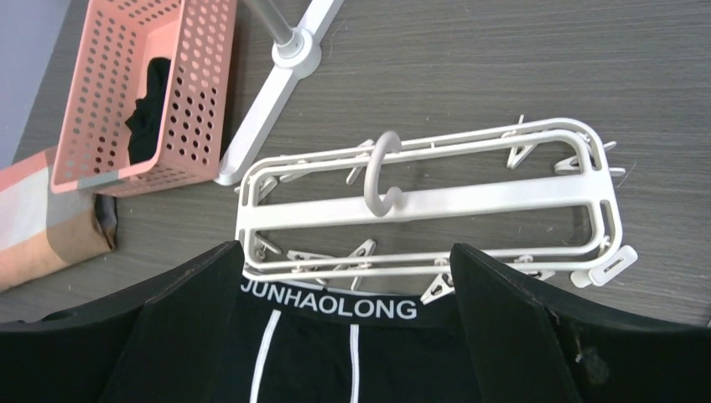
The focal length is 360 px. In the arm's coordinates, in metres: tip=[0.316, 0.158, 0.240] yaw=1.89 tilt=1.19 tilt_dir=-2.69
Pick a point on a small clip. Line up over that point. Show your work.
Small clip: at (440, 289)
Where the gripper would land: (419, 287)
Gap right in the image: about 0.020 m
Gap up in the image: about -0.002 m
Image right, in the arm's axes = (cos(yaw), sin(yaw)) = (cos(1.89), sin(1.89)) = (-0.314, 0.949)
Image up, in the arm's axes = (-sin(yaw), cos(yaw)) = (-0.949, -0.314)
Move = gap right * image right + gap up * image up = 0.020 * (-0.314, 0.949) + (-0.002) * (-0.949, -0.314) = (-0.004, 0.020) m
Goal = tip + move = (0.316, 0.158) + (-0.004, 0.020) = (0.312, 0.178) m
Length of the move = sqrt((-0.004)^2 + 0.020^2) = 0.02040 m
Already lined up (within 0.02 m)? 0.02040 >= 0.02, so no
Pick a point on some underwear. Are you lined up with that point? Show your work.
Underwear: at (332, 346)
Where the gripper would land: (419, 287)
Gap right in the image: about -0.089 m
Gap up in the image: about -0.056 m
Image right, in the arm's axes = (cos(yaw), sin(yaw)) = (cos(1.89), sin(1.89)) = (-0.314, 0.949)
Image up, in the arm's axes = (-sin(yaw), cos(yaw)) = (-0.949, -0.314)
Move = gap right * image right + gap up * image up = -0.089 * (-0.314, 0.949) + (-0.056) * (-0.949, -0.314) = (0.081, -0.067) m
Goal = tip + move = (0.316, 0.158) + (0.081, -0.067) = (0.397, 0.091) m
Length of the move = sqrt(0.081^2 + (-0.067)^2) = 0.105 m
Lined up (within 0.02 m)? 0.105 >= 0.02, so no
